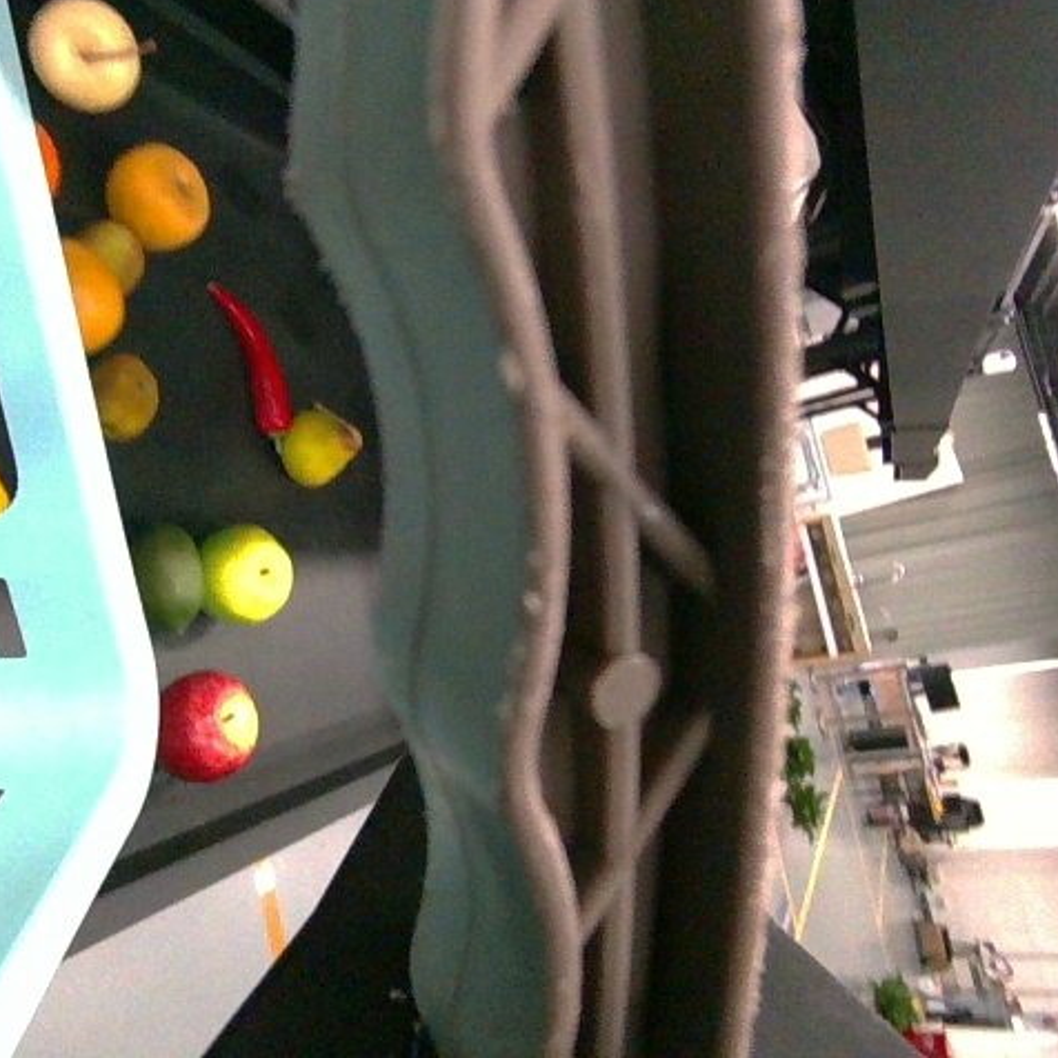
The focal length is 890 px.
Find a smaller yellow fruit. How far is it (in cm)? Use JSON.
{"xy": [123, 381], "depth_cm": 65.4}
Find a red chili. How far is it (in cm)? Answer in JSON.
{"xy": [267, 381], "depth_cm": 82.4}
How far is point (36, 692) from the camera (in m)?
0.250
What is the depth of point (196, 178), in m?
0.736
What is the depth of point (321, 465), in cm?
83.6
